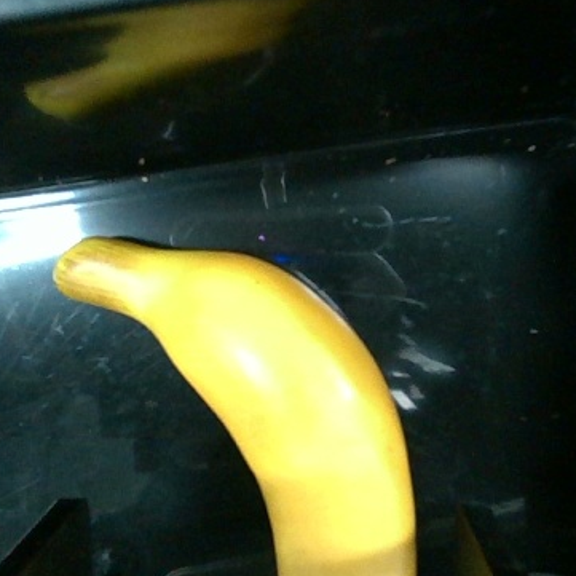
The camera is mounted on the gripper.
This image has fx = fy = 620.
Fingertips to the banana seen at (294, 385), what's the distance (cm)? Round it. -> 5
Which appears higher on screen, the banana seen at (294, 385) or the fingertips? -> the banana seen at (294, 385)
